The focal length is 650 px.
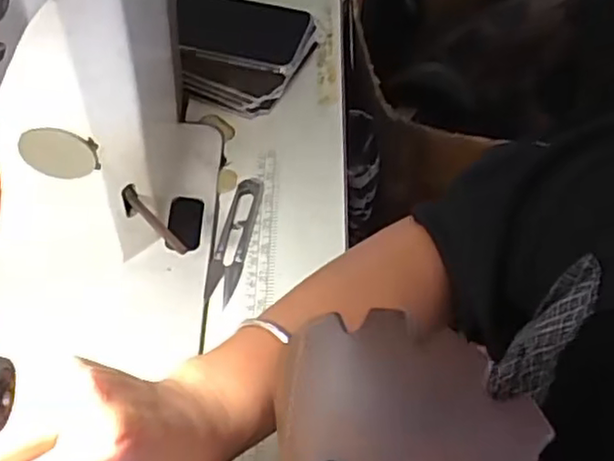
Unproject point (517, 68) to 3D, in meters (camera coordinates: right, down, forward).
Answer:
(0.349, -0.267, 1.085)

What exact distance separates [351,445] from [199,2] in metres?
0.524

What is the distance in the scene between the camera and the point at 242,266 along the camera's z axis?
52.4 centimetres

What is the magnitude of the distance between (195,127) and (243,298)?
0.608 ft

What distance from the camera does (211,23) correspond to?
647 millimetres

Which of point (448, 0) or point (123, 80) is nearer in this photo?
point (123, 80)

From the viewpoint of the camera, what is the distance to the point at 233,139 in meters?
0.602

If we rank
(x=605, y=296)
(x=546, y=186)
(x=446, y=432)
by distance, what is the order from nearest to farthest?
(x=446, y=432) < (x=605, y=296) < (x=546, y=186)

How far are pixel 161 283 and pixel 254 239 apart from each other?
0.273 feet

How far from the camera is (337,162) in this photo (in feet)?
1.897

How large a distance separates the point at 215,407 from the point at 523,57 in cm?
93.0

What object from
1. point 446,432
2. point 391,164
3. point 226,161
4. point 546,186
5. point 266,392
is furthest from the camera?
point 391,164

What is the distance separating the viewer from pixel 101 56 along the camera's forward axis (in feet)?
1.173

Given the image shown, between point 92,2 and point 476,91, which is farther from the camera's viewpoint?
point 476,91

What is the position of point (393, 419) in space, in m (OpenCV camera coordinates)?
(0.030, 0.066, 0.229)

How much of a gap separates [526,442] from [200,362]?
182mm

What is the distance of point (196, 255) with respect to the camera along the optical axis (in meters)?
0.530

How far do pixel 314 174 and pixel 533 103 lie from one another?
704mm

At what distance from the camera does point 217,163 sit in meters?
0.588

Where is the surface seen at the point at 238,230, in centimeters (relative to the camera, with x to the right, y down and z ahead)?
(-5.7, 0.0, 54.5)

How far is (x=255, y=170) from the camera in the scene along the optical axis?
58.1 centimetres

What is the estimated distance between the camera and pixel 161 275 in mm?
523
